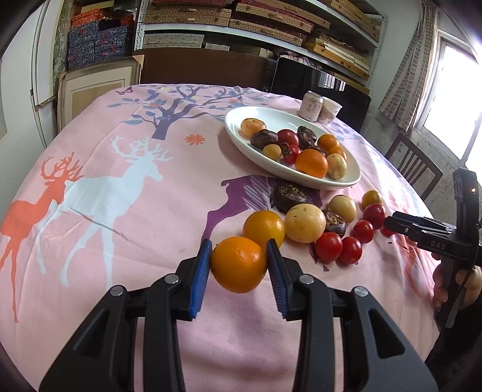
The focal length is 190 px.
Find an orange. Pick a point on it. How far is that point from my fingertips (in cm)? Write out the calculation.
Where the fingertips would meet: at (238, 247), depth ≈ 13.1 cm
Orange: at (238, 260), depth ≈ 10.3 cm
Forward = object depth - fingertip depth = 10.3 - 13.1 = -2.8 cm
Right of the fingertips ≈ 0.0 cm
Down from the fingertips ≈ 0.1 cm
Total distance = √(forward² + right² + down²) = √((-2.8)² + 0.0² + 0.1²) = 2.8 cm
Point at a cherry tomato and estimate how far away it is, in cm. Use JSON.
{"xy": [328, 245], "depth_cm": 16.2}
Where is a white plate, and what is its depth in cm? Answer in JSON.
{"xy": [276, 120], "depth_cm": 38.2}
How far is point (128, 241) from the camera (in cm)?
14.0
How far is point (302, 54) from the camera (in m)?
1.039
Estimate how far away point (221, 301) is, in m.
0.127
